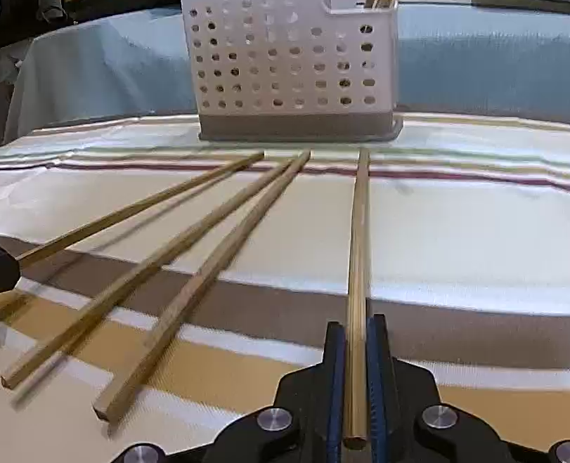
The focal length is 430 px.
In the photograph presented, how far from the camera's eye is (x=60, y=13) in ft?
3.35

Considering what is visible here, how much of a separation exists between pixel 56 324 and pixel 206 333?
78mm

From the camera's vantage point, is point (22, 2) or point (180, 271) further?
point (22, 2)

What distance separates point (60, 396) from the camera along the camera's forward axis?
0.14 metres

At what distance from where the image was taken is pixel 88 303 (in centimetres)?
18.9

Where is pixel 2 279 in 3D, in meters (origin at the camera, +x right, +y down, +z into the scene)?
(-0.143, 0.023, 0.182)

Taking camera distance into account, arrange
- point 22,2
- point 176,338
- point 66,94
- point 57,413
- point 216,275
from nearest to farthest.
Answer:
point 57,413 < point 176,338 < point 216,275 < point 66,94 < point 22,2

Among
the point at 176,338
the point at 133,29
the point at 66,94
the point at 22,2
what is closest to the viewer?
the point at 176,338

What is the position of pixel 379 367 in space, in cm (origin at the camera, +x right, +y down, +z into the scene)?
(2.2, 3.3, 9.8)

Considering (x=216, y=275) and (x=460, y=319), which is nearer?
(x=460, y=319)

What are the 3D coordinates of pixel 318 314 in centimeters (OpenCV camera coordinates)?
(1.3, 3.2, 16.4)

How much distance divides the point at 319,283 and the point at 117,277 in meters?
0.10

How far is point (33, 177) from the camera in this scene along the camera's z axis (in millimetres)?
386

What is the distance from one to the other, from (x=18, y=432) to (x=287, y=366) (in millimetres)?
107

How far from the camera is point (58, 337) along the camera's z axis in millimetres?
163

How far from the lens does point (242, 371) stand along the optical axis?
0.14 meters

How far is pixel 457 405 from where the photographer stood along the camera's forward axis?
116mm

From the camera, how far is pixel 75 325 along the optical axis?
169 mm

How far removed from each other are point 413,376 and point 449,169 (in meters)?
0.20

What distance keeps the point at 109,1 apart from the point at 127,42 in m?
0.17

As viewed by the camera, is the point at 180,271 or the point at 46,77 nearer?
the point at 180,271

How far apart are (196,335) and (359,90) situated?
23.7 centimetres

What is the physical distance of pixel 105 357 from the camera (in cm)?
15.6
